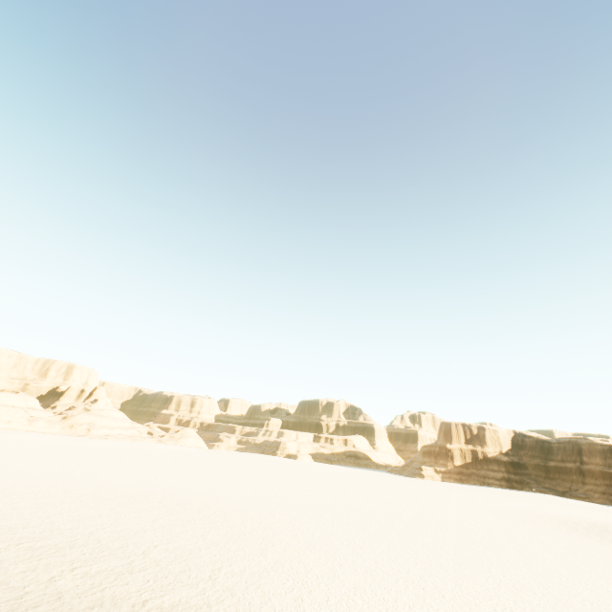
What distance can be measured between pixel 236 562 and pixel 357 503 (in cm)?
2249

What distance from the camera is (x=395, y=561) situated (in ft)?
52.3

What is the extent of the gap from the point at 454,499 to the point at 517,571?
33.8m

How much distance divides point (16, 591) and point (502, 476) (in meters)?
90.8

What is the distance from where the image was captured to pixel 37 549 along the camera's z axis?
12305 mm

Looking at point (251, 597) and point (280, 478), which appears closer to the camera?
point (251, 597)

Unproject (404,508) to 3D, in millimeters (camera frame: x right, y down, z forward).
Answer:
(10572, 21604, 32688)

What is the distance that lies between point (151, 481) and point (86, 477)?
5548 mm

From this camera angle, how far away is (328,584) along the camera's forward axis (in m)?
12.3

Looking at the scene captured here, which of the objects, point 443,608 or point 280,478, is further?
point 280,478

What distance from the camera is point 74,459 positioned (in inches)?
1519

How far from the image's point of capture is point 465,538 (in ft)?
74.3

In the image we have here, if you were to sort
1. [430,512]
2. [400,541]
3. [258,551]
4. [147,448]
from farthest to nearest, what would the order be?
[147,448]
[430,512]
[400,541]
[258,551]

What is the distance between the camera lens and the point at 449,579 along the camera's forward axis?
1441cm

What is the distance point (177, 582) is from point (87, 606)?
9.62 feet

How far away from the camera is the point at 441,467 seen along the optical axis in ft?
255

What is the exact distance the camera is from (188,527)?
17.4 m

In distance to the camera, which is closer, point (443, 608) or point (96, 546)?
point (443, 608)

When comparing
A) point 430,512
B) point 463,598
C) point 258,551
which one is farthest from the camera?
point 430,512

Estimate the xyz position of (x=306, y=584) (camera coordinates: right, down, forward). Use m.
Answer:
(0.02, 11.03, 12.11)

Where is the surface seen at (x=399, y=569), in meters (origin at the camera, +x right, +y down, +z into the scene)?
(4.55, 12.87, 14.95)

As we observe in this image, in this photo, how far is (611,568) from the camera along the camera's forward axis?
19.6 metres

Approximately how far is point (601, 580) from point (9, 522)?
3111 centimetres
